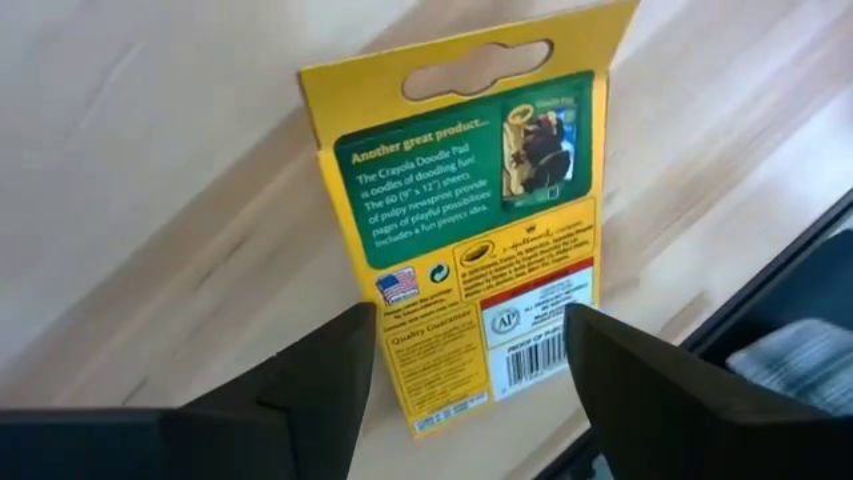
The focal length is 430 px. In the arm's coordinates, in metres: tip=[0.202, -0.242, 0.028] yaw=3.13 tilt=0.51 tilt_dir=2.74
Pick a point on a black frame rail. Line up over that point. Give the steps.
Black frame rail: at (761, 284)
Going straight down, the gripper lands at: (454, 302)
Error right in the picture ≈ 0.168 m
Error up in the picture ≈ -0.049 m (as if seen from straight overhead; perspective puts the point's pixel above the landing spot)
Picture right, in the arm's axes = (cos(yaw), sin(yaw)) = (cos(3.13), sin(3.13)) = (-1.000, 0.012)
Picture up, in the arm's axes = (-sin(yaw), cos(yaw)) = (-0.012, -1.000)
Move = error right × picture right + error up × picture up = 0.168 × (-1.000, 0.012) + (-0.049) × (-0.012, -1.000) = (-0.167, 0.051) m
New position = tip + move = (0.202, -0.242) + (-0.167, 0.051) = (0.035, -0.191) m
Length of the move = √((-0.167)² + 0.051²) = 0.175 m
Lined up before the move (within 0.02 m)? 0.175 ≥ 0.02, so no
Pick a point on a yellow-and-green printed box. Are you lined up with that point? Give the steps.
Yellow-and-green printed box: at (459, 228)
Going straight down, the gripper lands at: (454, 302)
Error right in the picture ≈ 0.002 m
Error up in the picture ≈ 0.022 m
Picture right, in the arm's axes = (cos(yaw), sin(yaw)) = (cos(3.13), sin(3.13)) = (-1.000, 0.012)
Picture up, in the arm's axes = (-sin(yaw), cos(yaw)) = (-0.012, -1.000)
Move = error right × picture right + error up × picture up = 0.002 × (-1.000, 0.012) + 0.022 × (-0.012, -1.000) = (-0.002, -0.022) m
New position = tip + move = (0.202, -0.242) + (-0.002, -0.022) = (0.200, -0.264) m
Length of the move = √((-0.002)² + (-0.022)²) = 0.022 m
Lined up (within 0.02 m)? 0.022 ≥ 0.02, so no
